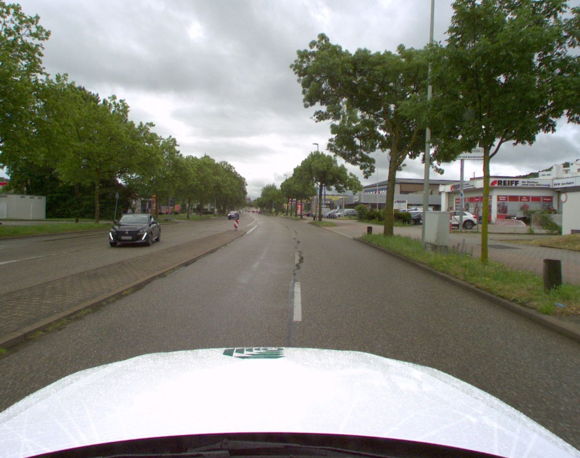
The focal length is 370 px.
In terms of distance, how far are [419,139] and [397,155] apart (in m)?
1.88

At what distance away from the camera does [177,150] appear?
45406 mm

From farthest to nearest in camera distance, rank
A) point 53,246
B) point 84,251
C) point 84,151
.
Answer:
point 84,151 → point 53,246 → point 84,251

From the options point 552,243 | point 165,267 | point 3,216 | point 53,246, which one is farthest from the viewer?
point 3,216

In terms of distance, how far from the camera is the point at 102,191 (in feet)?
138

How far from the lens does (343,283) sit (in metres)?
8.10

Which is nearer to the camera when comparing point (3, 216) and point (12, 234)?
point (12, 234)

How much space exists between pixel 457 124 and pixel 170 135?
4453cm

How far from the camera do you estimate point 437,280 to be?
8441 millimetres

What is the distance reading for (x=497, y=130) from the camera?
853 centimetres

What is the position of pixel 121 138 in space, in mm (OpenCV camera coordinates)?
(-13831, -7265, 28497)

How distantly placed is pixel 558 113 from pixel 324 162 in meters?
33.1

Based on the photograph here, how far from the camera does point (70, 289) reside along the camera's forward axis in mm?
6344

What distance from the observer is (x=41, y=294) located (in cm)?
581

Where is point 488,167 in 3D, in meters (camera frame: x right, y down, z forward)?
(4.51, -1.43, 9.10)

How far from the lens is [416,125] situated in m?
10.3

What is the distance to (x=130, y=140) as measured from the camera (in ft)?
95.6

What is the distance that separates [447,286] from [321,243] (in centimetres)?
967

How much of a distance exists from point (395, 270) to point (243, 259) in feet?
14.9

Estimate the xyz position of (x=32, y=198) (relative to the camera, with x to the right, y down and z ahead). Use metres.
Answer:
(-28.41, -3.22, 37.60)

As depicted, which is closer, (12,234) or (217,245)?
(217,245)

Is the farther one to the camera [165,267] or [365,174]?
[365,174]

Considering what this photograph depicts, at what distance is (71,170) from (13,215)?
8.72m
